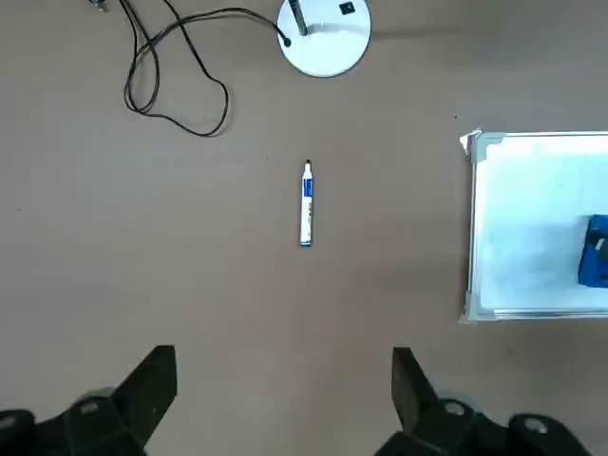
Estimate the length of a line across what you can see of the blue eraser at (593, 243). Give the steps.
Real size ≈ 10.9 cm
Edge pixels: (593, 216), (593, 286)
Size in the image = 286 − 216 = 70 px
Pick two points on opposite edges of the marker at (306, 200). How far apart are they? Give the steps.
Real size ≈ 13.6 cm
Edge pixels: (305, 246), (307, 160)
Size in the image = √((307 − 305)² + (246 − 160)²) = 86 px
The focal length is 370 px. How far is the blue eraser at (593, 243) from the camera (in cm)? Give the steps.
Depth = focal length × real size ÷ size in the image = 370 × 10.9 ÷ 70 = 57.6 cm
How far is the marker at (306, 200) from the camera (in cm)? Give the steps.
Depth = focal length × real size ÷ size in the image = 370 × 13.6 ÷ 86 = 58.5 cm
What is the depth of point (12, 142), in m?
0.588
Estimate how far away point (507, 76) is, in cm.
55.6
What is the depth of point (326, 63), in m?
0.553
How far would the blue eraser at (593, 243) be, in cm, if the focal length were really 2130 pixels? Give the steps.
Depth = focal length × real size ÷ size in the image = 2130 × 10.9 ÷ 70 = 331.7 cm
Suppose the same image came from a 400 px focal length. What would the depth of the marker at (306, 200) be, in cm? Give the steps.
Depth = focal length × real size ÷ size in the image = 400 × 13.6 ÷ 86 = 63.3 cm
